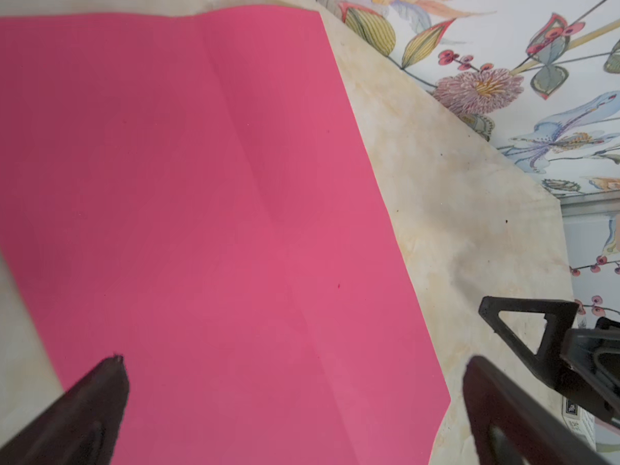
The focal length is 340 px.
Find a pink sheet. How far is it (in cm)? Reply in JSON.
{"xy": [159, 145], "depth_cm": 15.1}
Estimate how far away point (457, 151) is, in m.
0.361
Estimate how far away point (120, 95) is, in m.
0.144
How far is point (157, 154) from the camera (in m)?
0.150
